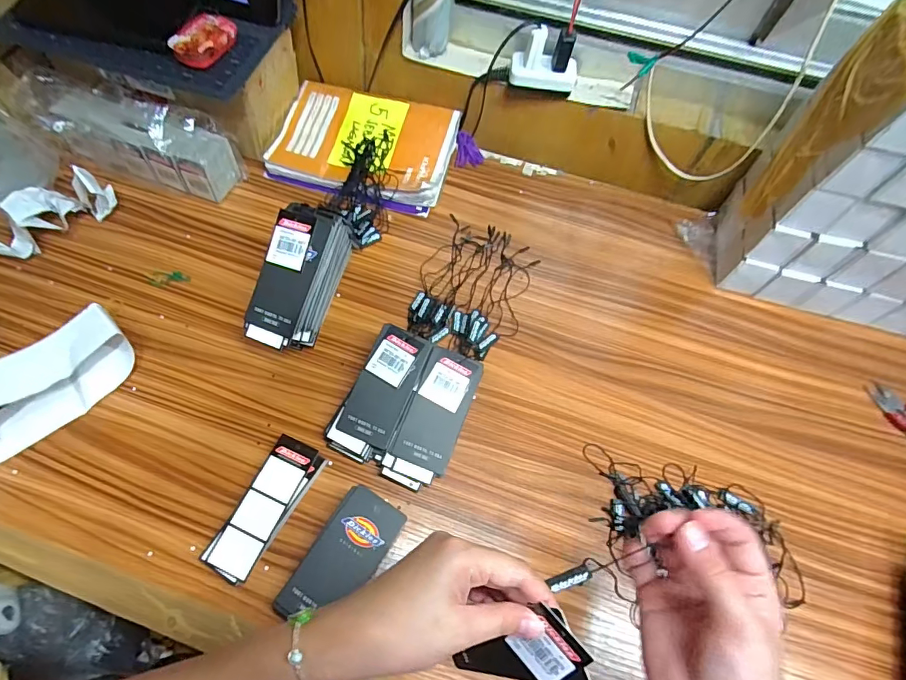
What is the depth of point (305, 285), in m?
0.419
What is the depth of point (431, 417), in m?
0.416
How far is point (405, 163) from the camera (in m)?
0.544
